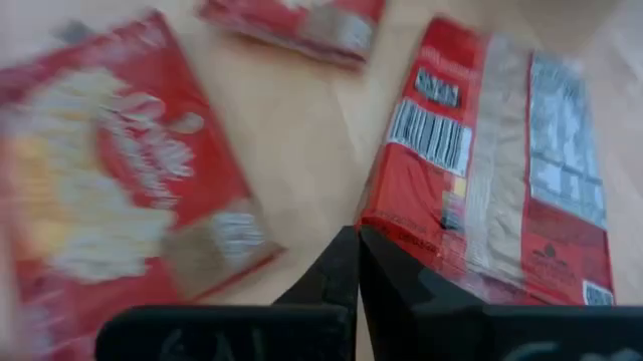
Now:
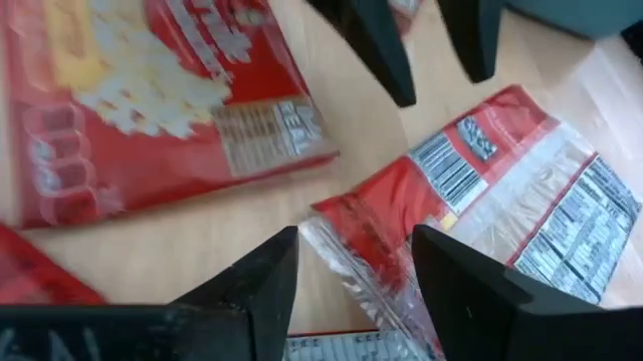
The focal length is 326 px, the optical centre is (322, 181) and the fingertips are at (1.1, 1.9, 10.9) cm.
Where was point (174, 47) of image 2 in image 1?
[123, 182]
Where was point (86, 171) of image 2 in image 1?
[64, 328]
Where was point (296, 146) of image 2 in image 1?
[237, 257]
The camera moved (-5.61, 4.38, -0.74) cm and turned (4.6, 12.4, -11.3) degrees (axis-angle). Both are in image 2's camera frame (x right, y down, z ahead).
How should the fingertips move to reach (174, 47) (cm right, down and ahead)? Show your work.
In image 1: (123, 182)
Lens distortion: small
Without the rotation = (123, 182) rotated by (-4.6, -12.4, 11.3) degrees = (12, 157)
Disparity in x = 12 - 174 = -162 px
Pixels from centre = 12 - 322 = -310 px
Depth = (focal length * move right - pixels from centre * move ahead) / disparity = (326 * (-5.61) - (-310) * (-0.74)) / (-162) = (-1828.86 - 229.4) / (-162) = -2058.26 / (-162) = 12.7 cm
Right of the camera = (x - centre x) * depth / focal length = (174 - 322) * 12.7 / 326 = -5.8 cm
Down from the camera = (y - centre y) * depth / focal length = (47 - 181) * 12.7 / 326 = -5.2 cm
From the fingertips = (right, down, depth) - fingertips = (-5.8, -5.2, 12.7) - (1.1, 1.9, 10.9) = (-6.9, -7.1, 1.8) cm
Between the fingers? no
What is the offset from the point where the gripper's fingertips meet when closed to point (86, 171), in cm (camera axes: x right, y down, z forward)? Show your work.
In image 1: (64, 328)
Lens distortion: small
Without the rotation = (64, 328) rotated by (-4.6, -12.4, 11.3) degrees = (-130, 325)
Disparity in x = -130 - 86 = -216 px
Pixels from centre = -130 - 322 = -452 px
Depth = (focal length * move right - pixels from centre * move ahead) / disparity = (326 * (-5.61) - (-452) * (-0.74)) / (-216) = (-1828.86 - 334.48) / (-216) = -2163.34 / (-216) = 10.0 cm
Right of the camera = (x - centre x) * depth / focal length = (86 - 322) * 10.0 / 326 = -7.2 cm
Down from the camera = (y - centre y) * depth / focal length = (171 - 181) * 10.0 / 326 = -0.3 cm
From the fingertips = (right, down, depth) - fingertips = (-7.2, -0.3, 10.0) - (1.1, 1.9, 10.9) = (-8.3, -2.2, -0.9) cm
Between the fingers? no
